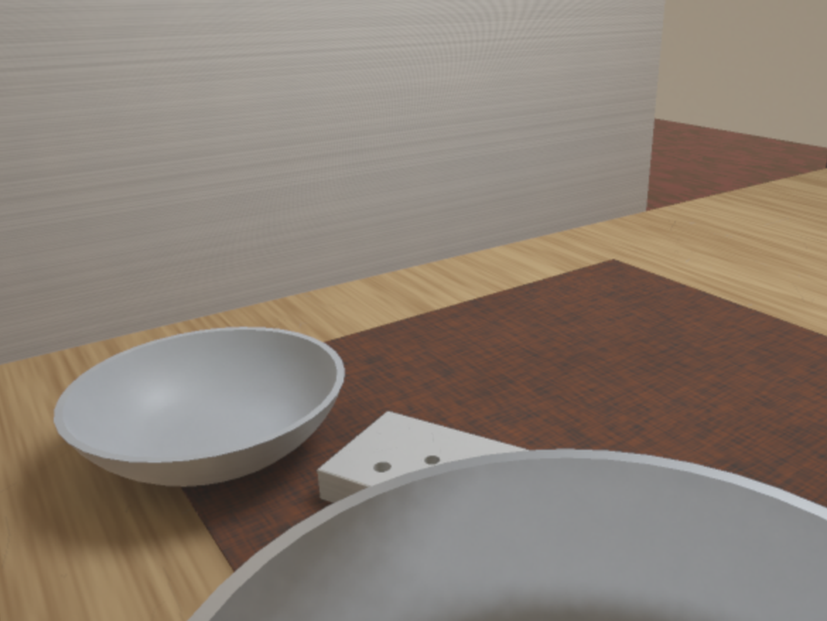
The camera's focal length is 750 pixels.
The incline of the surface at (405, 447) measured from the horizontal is 0°.
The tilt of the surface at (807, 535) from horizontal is 87°.
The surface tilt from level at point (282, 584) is 87°.
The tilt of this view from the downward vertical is 67°.
